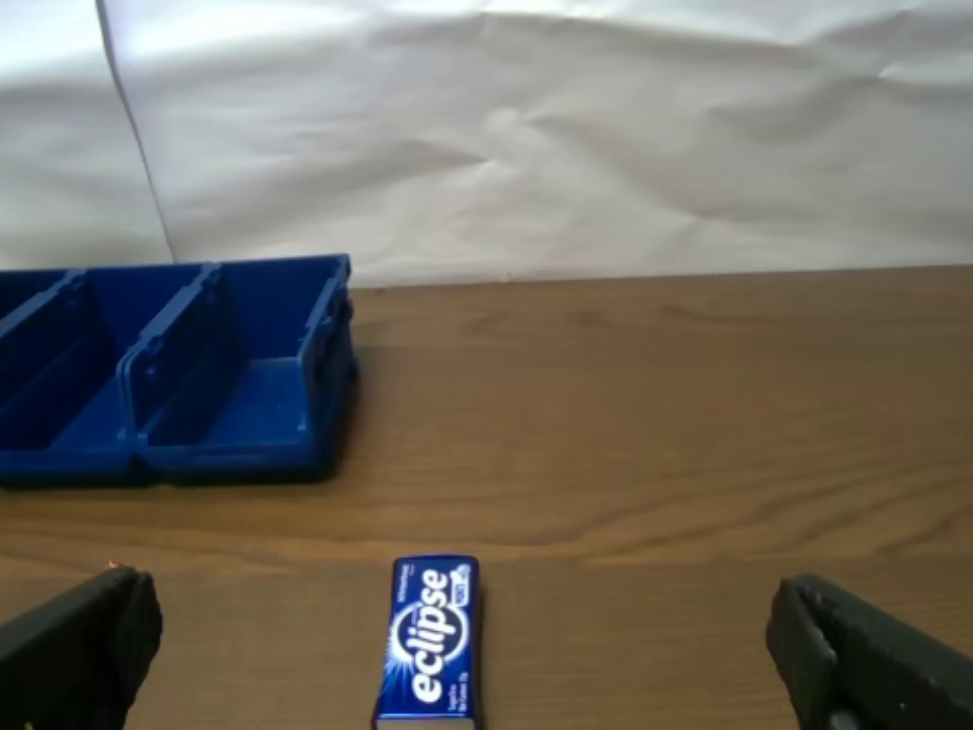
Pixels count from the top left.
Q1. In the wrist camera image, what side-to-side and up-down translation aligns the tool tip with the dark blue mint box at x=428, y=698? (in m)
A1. 0.016 m to the left / 0.146 m down.

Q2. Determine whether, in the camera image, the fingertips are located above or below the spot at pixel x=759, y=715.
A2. Above.

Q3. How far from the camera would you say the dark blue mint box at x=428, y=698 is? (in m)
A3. 0.242 m.

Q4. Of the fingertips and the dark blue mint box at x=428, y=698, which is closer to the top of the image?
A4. The fingertips.

